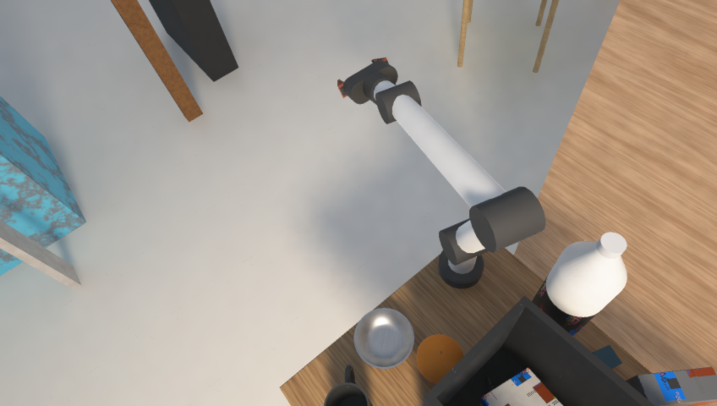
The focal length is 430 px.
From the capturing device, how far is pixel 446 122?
82.02 inches

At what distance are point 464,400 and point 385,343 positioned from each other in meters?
0.17

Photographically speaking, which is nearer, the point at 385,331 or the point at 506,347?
the point at 506,347

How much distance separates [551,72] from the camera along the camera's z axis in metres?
2.18

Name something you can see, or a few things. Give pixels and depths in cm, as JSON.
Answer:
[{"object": "bottle", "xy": [583, 282], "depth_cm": 58.1}, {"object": "bowl", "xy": [384, 338], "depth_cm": 81.3}, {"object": "mug", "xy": [347, 392], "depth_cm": 73.6}]

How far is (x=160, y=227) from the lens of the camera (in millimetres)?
1940

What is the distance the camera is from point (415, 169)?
1.95 meters

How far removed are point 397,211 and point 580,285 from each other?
4.149ft

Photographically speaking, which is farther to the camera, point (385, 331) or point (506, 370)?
point (385, 331)

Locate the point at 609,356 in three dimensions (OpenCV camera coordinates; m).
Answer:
(0.422, 0.258, 0.725)

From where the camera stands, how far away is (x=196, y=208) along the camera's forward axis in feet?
6.48

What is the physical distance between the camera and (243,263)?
5.880 feet

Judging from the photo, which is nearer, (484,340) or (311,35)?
(484,340)

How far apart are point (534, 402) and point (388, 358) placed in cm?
25.5

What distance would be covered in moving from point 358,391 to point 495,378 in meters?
0.24

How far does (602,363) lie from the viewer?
551 millimetres

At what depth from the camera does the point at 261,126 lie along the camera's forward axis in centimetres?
221.3

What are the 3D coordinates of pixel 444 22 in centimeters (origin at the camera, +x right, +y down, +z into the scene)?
(49.8, -104.8, 250.0)
